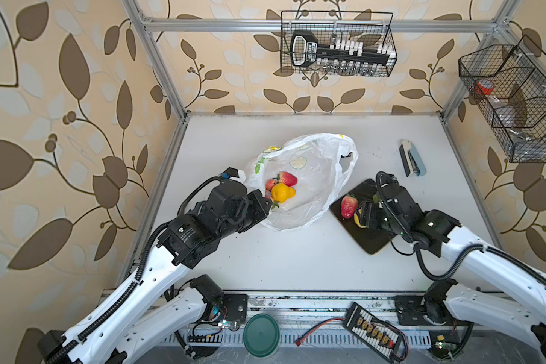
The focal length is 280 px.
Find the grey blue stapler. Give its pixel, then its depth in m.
(410, 157), 1.044 m
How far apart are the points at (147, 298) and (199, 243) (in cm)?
10.7
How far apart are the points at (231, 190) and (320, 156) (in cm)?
39.3
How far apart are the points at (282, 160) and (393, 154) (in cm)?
46.5
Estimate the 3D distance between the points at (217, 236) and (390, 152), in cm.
79.2
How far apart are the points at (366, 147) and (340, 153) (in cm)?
39.4
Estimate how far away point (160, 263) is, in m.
0.458
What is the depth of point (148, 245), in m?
0.473
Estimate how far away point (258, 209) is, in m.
0.620
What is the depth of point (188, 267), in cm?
48.8
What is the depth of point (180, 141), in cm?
115.4
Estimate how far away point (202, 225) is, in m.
0.531
